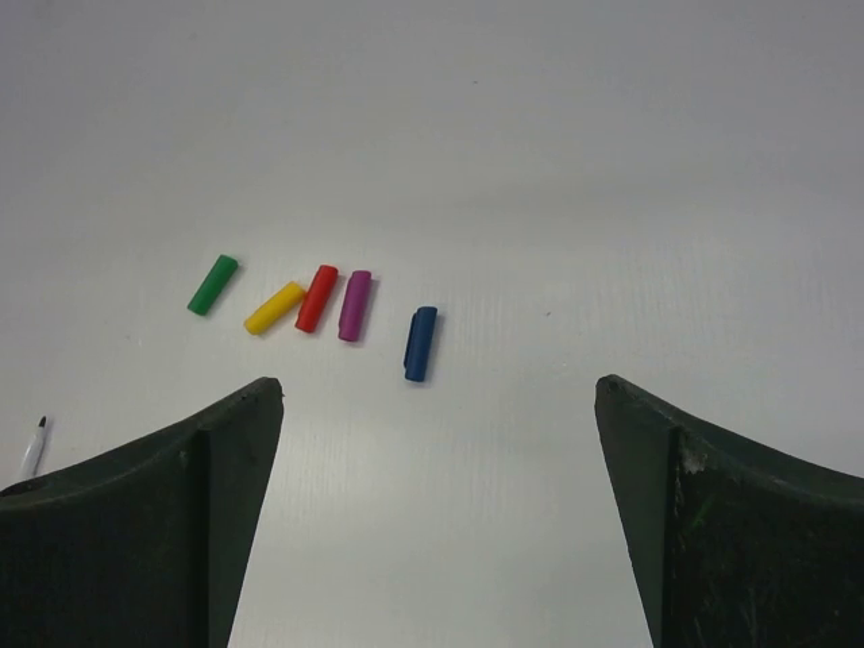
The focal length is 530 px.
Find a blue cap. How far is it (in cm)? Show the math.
Pixel: (420, 342)
Opposite edges: (412, 381), (426, 307)
Apparent span = sqrt((426 - 412)**2 + (381 - 307)**2) = 75 px
Actual span ~ 4.2 cm
Distance from the camera = focal length * actual span / apparent span = 530 * 4.2 / 75 = 29.7 cm
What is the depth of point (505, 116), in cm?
33.0
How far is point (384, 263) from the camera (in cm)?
32.0
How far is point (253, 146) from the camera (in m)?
0.367
